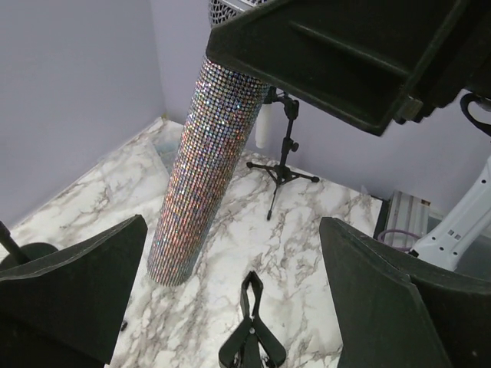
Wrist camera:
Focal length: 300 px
Input: Would a camera move just long enough to touch the glittery silver microphone be too short to touch the black clip?
Output: Yes
Input: Cutting away the image from the top down, is the black clip gone before the glittery silver microphone?
Output: No
Input: Would a student be correct in claiming the camera is closer to the black clip than to the glittery silver microphone?
Output: No
